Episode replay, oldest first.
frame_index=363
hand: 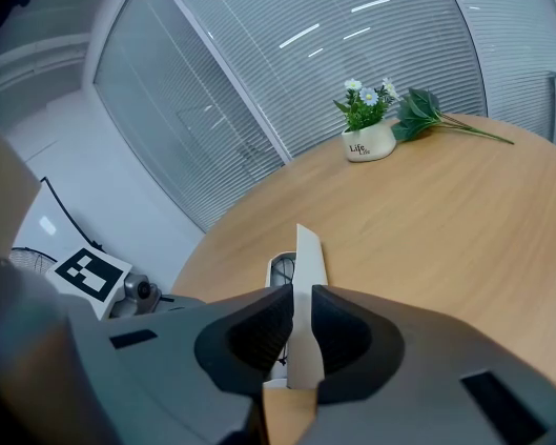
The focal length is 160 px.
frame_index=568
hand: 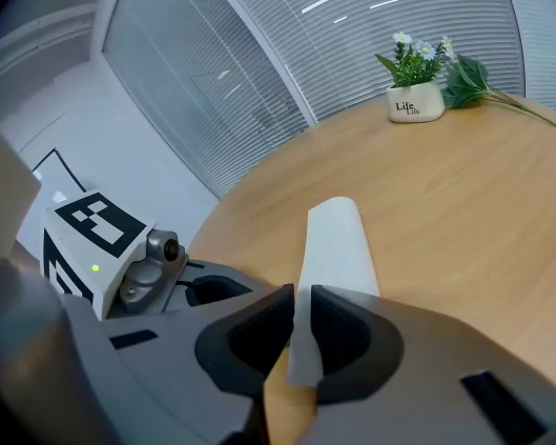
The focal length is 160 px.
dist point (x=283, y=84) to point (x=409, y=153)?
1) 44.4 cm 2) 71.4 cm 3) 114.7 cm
2
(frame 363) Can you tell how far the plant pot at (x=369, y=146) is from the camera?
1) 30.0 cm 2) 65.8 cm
1
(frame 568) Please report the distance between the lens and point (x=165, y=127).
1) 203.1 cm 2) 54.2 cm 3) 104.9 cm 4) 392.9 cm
3
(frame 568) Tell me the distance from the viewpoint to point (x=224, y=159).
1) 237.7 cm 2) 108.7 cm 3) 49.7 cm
2
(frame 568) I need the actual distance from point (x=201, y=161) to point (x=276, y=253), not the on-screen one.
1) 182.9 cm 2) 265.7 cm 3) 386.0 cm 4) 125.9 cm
4
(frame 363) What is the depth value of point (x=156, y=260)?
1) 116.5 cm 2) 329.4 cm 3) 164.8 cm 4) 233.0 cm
1
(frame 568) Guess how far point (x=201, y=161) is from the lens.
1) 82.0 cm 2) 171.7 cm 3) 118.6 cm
3
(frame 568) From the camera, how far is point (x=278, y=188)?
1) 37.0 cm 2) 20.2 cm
1
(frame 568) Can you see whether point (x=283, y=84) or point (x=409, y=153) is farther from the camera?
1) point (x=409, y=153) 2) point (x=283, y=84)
2
